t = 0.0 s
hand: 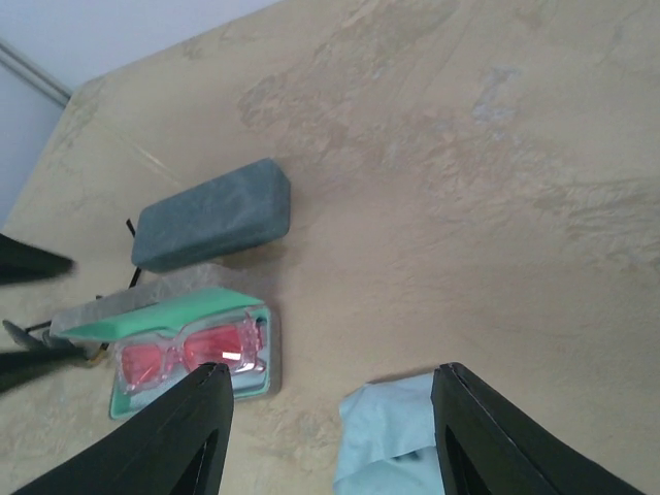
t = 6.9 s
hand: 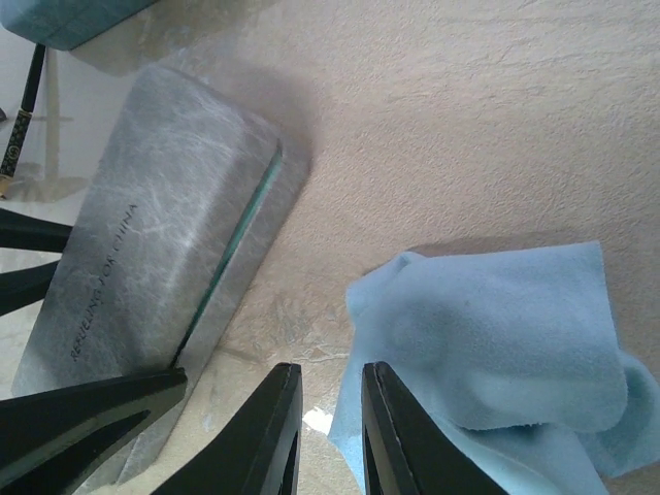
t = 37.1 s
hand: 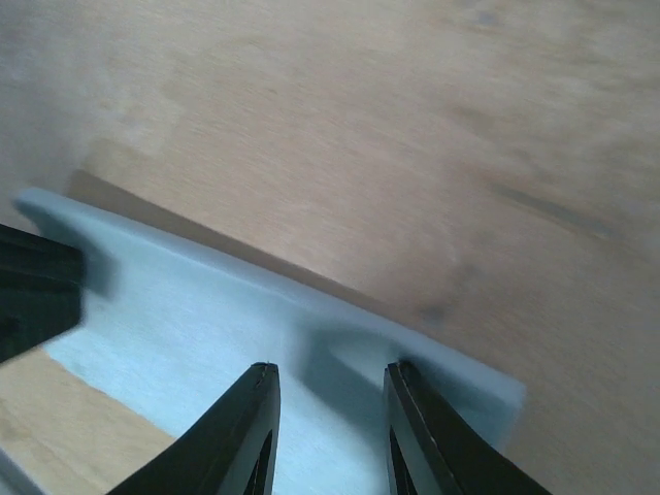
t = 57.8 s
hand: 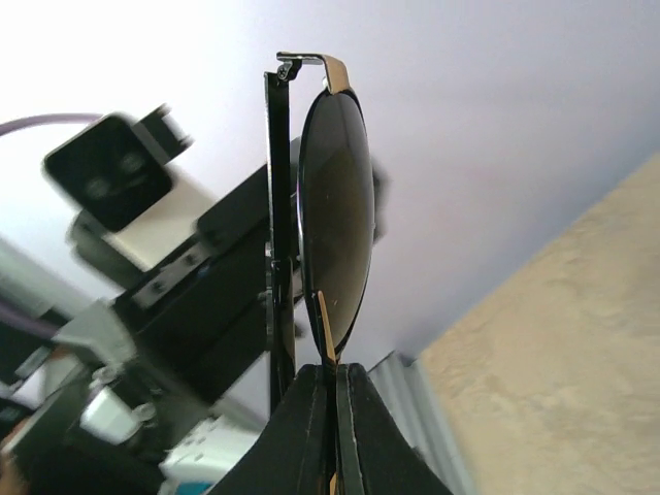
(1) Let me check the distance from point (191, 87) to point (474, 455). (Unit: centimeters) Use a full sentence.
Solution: The distance separating point (191, 87) and point (474, 455) is roughly 61.4 cm.
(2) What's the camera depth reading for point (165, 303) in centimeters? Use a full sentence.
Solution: Looking through the camera, point (165, 303) is about 18.9 cm away.
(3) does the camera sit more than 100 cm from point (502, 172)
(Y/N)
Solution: N
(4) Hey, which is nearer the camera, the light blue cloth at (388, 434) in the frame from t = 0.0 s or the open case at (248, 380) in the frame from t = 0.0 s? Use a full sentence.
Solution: Measured from the camera, the closer of the light blue cloth at (388, 434) in the frame from t = 0.0 s and the open case at (248, 380) in the frame from t = 0.0 s is the light blue cloth.
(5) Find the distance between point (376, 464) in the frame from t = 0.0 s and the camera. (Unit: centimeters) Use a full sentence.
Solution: Point (376, 464) in the frame from t = 0.0 s is at a depth of 22.9 cm.
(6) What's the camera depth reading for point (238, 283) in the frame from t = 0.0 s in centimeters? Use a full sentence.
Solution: In camera coordinates, point (238, 283) in the frame from t = 0.0 s has a depth of 27.5 cm.
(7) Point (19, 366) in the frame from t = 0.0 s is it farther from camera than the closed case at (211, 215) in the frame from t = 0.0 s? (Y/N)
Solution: N
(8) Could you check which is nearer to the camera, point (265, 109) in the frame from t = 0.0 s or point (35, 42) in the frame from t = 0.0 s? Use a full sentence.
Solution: Comparing point (265, 109) in the frame from t = 0.0 s with point (35, 42) in the frame from t = 0.0 s, the nearer to the camera is point (265, 109) in the frame from t = 0.0 s.
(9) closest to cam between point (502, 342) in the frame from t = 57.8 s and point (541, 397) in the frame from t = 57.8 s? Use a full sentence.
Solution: Looking at point (502, 342) in the frame from t = 57.8 s and point (541, 397) in the frame from t = 57.8 s, the camera sits closer to point (541, 397) in the frame from t = 57.8 s.
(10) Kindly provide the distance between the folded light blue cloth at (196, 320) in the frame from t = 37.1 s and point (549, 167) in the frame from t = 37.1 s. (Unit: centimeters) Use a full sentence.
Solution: A straight line from the folded light blue cloth at (196, 320) in the frame from t = 37.1 s to point (549, 167) in the frame from t = 37.1 s would be 9.7 cm long.
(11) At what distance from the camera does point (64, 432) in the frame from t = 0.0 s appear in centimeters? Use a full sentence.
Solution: Along the camera's viewing axis, point (64, 432) in the frame from t = 0.0 s is 37.0 cm out.
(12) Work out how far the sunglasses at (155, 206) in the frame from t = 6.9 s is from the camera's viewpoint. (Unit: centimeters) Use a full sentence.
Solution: The depth of the sunglasses at (155, 206) in the frame from t = 6.9 s is 13.2 cm.
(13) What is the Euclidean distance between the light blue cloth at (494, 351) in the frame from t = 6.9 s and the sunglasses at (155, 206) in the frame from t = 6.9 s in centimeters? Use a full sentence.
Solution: The Euclidean distance from the light blue cloth at (494, 351) in the frame from t = 6.9 s to the sunglasses at (155, 206) in the frame from t = 6.9 s measures 10.9 cm.
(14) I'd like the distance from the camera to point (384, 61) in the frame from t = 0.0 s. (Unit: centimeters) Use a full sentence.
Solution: Measured from the camera, point (384, 61) in the frame from t = 0.0 s is 39.0 cm away.
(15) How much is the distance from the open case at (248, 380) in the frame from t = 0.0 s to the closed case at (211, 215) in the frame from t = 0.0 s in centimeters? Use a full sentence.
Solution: The open case at (248, 380) in the frame from t = 0.0 s and the closed case at (211, 215) in the frame from t = 0.0 s sit about 14.4 cm from each other.
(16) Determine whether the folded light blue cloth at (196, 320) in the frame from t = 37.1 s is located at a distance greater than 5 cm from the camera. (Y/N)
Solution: Y
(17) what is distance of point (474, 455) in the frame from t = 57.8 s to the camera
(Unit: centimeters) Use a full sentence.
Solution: The camera's distance to point (474, 455) in the frame from t = 57.8 s comes out to 48.8 cm.
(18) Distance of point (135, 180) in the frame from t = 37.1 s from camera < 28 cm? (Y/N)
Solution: Y
